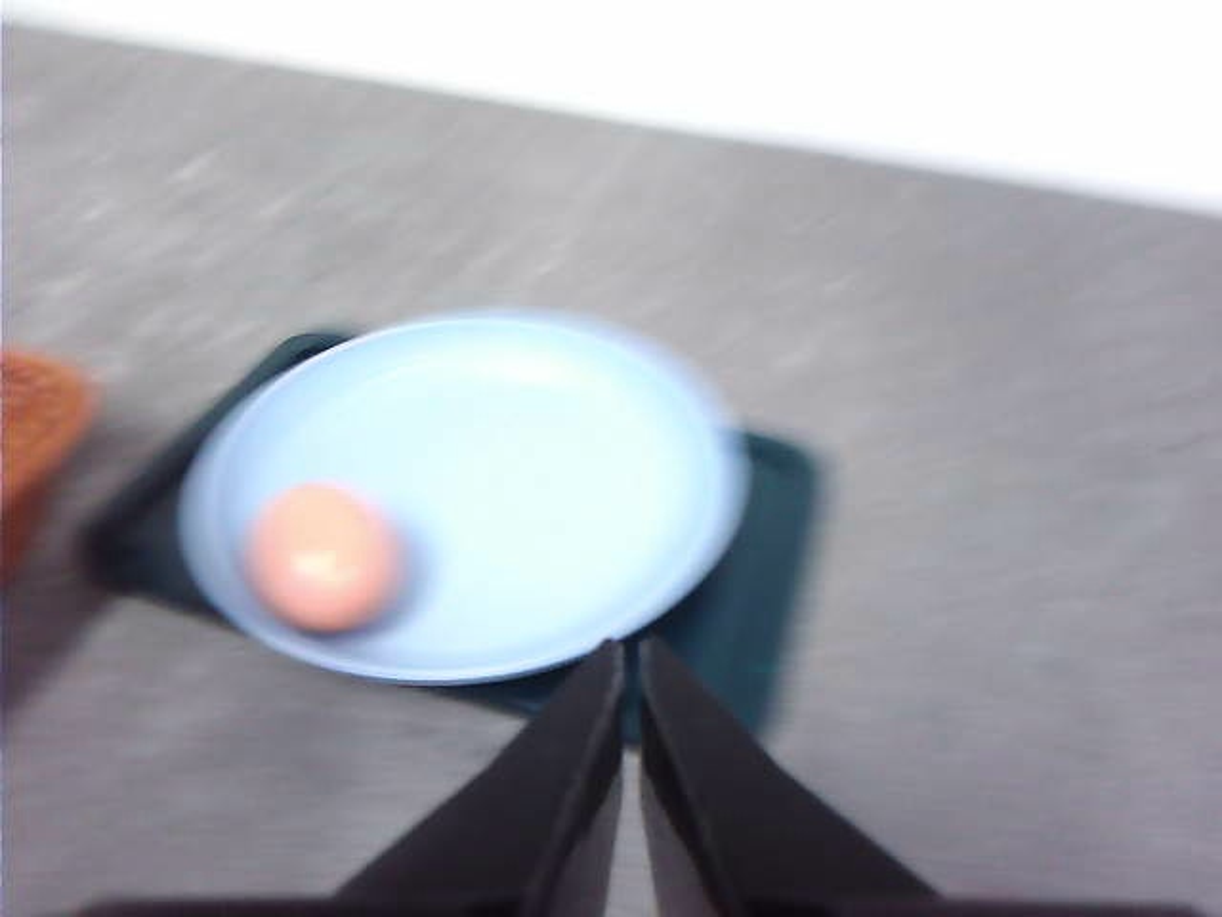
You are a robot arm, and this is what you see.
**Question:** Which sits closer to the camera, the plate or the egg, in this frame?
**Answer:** Pretty sure it's the egg.

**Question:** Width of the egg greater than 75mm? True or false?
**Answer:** false

